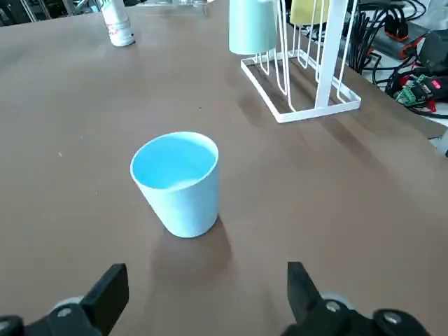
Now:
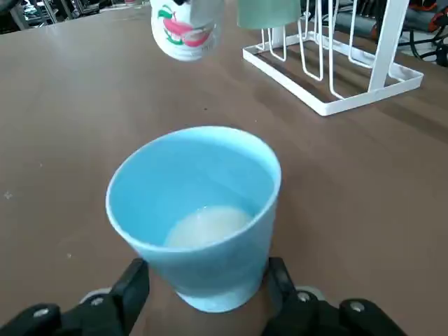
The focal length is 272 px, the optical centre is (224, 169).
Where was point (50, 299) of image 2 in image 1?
[83, 216]
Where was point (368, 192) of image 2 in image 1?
[284, 178]
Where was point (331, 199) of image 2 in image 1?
[259, 179]
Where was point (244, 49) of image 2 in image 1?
[242, 60]
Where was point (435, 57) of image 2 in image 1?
[386, 83]
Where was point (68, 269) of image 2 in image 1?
[94, 201]
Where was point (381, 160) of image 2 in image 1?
[303, 159]
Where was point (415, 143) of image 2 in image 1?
[332, 149]
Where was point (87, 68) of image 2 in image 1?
[118, 62]
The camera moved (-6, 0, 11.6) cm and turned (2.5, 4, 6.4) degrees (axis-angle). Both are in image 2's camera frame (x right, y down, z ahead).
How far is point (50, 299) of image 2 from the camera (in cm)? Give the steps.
Same point in image 1: (83, 216)
Lens distortion: small
With the camera's turn undone = (83, 216) rotated by (-2.5, -4, -6.4) degrees = (64, 248)
Shift in y = 248 − 299 = -51 px
Pixels from centre = 248 − 169 = 79 px
Depth = (focal length × move down − pixels from centre × move ahead) ÷ shift = (272 × 0 − 79 × 11.6) ÷ (-51) = (0 − 916.4) ÷ (-51) = -916.4 ÷ (-51) = 18.0 cm
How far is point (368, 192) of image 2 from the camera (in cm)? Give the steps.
Same point in image 1: (284, 178)
Lens distortion: small
With the camera's turn undone = (284, 178) rotated by (-2.5, -4, -6.4) degrees = (266, 184)
Shift in x = 266 − 368 = -102 px
Pixels from centre = 266 − 224 = 42 px
Depth = (focal length × move right − pixels from centre × move ahead) ÷ shift = (272 × (-6) − 42 × 11.6) ÷ (-102) = (-1632 − 487.2) ÷ (-102) = -2119.2 ÷ (-102) = 20.8 cm
